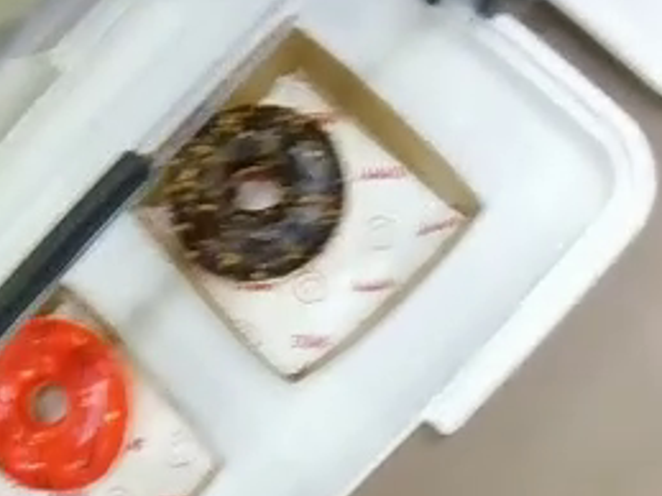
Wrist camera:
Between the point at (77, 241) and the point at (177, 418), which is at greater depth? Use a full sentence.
Checking the point at (77, 241) against the point at (177, 418), the farther from the camera turns out to be the point at (177, 418).
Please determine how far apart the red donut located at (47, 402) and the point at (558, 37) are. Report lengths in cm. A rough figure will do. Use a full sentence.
The red donut located at (47, 402) and the point at (558, 37) sit about 34 cm from each other.
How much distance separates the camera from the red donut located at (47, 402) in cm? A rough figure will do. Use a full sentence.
Along the camera's viewing axis, the red donut located at (47, 402) is 46 cm out.
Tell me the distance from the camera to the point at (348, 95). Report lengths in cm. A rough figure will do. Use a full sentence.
Relative to the camera, the point at (348, 95) sits at a depth of 48 cm.
